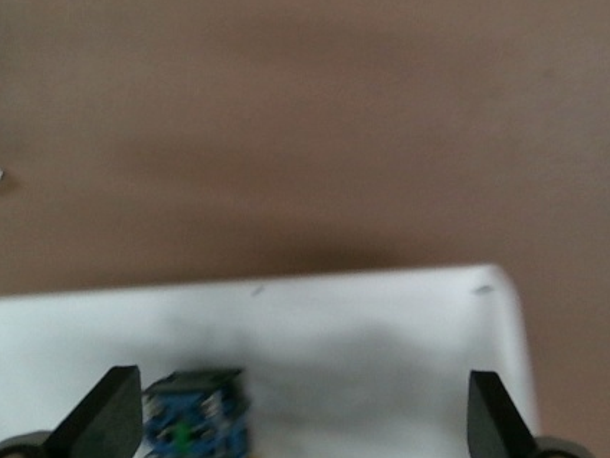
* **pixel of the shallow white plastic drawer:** column 373, row 362
